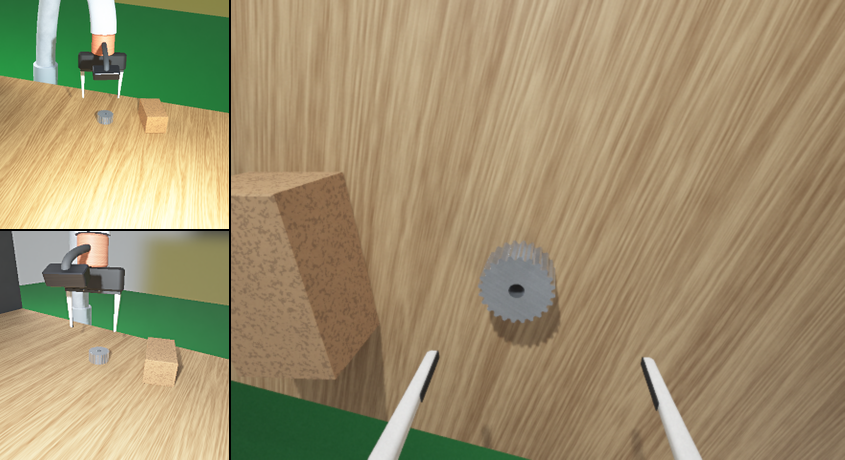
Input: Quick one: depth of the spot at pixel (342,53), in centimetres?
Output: 17.0 centimeters.
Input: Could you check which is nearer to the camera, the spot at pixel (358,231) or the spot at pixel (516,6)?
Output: The spot at pixel (516,6).
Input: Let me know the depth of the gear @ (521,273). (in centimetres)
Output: 18.8 centimeters.
